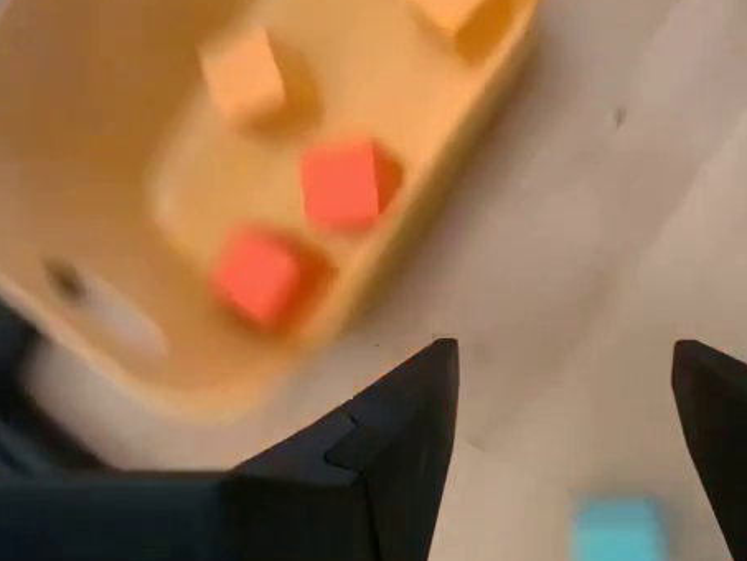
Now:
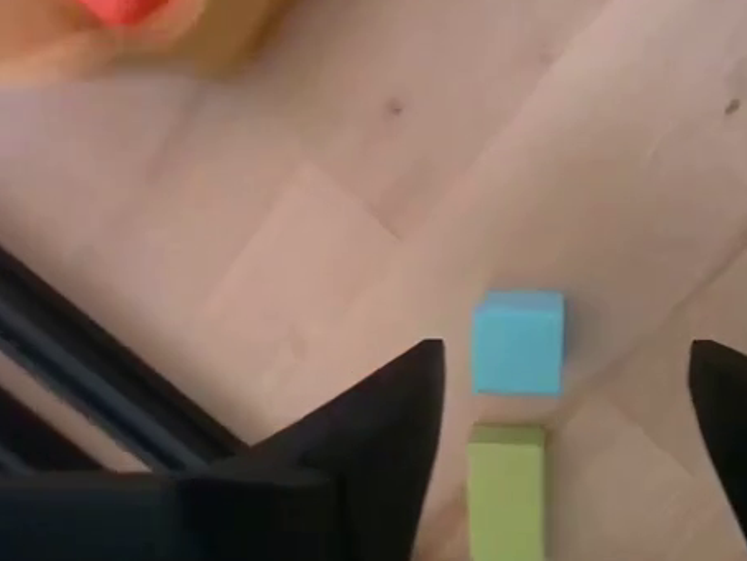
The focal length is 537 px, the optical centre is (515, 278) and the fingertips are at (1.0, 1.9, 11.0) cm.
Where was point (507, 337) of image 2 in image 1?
[607, 554]
